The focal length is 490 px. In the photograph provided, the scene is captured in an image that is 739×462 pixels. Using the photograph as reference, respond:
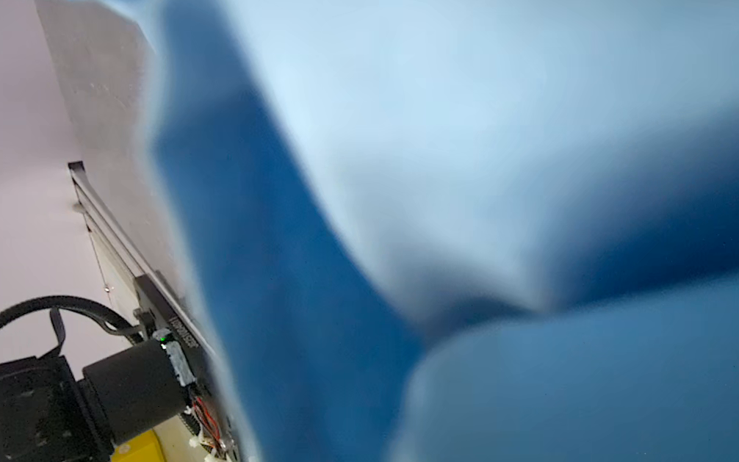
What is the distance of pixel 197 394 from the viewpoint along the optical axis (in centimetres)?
44.0

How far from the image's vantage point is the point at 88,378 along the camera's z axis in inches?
16.97

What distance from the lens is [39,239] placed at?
26.88 inches

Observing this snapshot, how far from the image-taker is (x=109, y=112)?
432 millimetres

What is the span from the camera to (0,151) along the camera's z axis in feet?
2.04

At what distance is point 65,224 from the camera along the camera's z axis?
2.258ft

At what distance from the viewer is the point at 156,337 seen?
46.6cm

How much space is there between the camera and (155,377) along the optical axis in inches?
17.40
